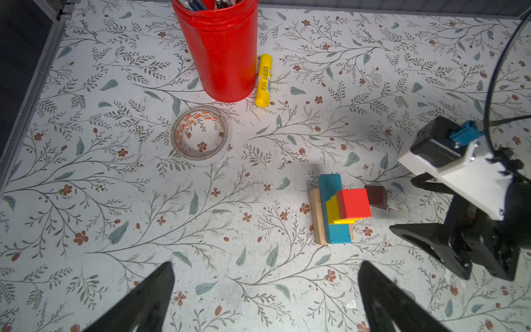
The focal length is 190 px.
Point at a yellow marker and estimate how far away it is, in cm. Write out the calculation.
Position in the image: (266, 60)
Opposite edges: (262, 107), (267, 54)
Size in the image = √((267 − 262)² + (107 − 54)²) = 53 px
Physical size ≈ 10.0 cm
Distance = focal length × physical size / size in the image = 190 × 10.0 / 53 = 35.8 cm
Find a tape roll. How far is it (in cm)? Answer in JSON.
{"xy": [200, 129], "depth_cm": 33.0}
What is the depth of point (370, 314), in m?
0.084
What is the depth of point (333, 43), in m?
0.413
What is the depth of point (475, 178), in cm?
16.6
